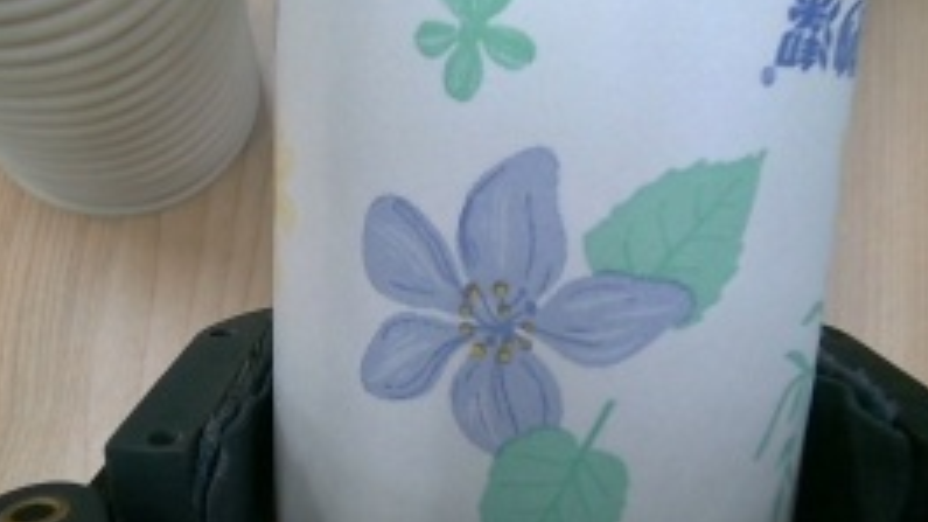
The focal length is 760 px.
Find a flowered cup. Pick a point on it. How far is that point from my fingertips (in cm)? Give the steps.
Where the fingertips would meet: at (505, 367), depth ≈ 11.2 cm
Flowered cup: at (565, 96), depth ≈ 4.9 cm
Forward = object depth - fingertip depth = 4.9 - 11.2 = -6.3 cm
Right of the fingertips ≈ -0.2 cm
Down from the fingertips ≈ -1.8 cm
Straight-line distance = √(forward² + right² + down²) = √((-6.3)² + (-0.2)² + (-1.8)²) = 6.6 cm
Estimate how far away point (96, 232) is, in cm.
19.2
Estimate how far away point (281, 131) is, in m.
0.061
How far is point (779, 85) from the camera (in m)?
0.051
